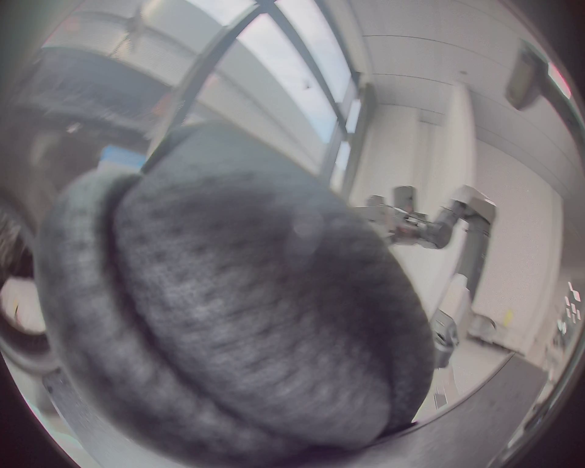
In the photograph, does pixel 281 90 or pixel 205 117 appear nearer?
pixel 205 117

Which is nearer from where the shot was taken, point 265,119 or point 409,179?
point 265,119

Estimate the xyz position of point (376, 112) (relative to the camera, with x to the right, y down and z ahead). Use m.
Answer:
(1.355, -1.954, 1.979)

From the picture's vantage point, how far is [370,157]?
6.639ft

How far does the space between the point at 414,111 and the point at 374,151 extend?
1058mm

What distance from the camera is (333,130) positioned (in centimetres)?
164.3

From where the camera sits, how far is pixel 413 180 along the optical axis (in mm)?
1762

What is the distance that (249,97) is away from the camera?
73.1 centimetres

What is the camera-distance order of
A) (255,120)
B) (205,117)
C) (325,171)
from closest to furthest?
(205,117)
(255,120)
(325,171)

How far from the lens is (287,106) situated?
3.240ft

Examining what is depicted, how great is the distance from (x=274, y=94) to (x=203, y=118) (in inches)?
22.62

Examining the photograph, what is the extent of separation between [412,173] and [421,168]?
0.166 m

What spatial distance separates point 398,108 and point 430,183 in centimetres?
134.6

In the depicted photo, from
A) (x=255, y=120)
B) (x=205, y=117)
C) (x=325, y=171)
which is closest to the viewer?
(x=205, y=117)

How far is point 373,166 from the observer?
200.3 centimetres

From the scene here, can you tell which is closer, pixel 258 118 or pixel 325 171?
pixel 258 118

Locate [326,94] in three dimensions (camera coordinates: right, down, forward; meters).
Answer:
(0.359, -1.453, 1.303)

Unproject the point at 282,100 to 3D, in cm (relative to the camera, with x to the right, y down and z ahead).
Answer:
(-7.2, -95.9, 93.0)

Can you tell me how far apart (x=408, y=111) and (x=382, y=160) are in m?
1.051

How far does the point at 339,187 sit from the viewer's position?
1838mm

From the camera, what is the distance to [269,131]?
94.9cm

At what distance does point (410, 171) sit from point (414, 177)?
0.350 ft

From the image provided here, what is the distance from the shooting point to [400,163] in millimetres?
1841
